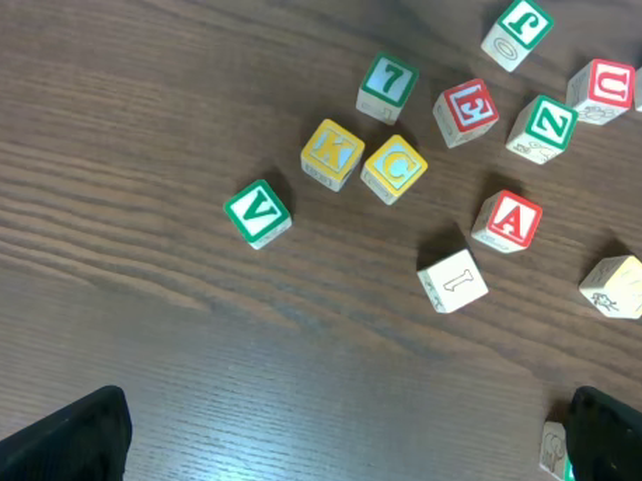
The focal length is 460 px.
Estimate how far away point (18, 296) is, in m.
0.289
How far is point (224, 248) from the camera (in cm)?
30.1
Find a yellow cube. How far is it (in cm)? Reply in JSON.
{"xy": [394, 167], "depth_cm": 28.3}
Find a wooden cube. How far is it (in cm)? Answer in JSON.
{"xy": [623, 288], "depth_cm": 28.5}
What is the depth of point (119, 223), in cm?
29.8
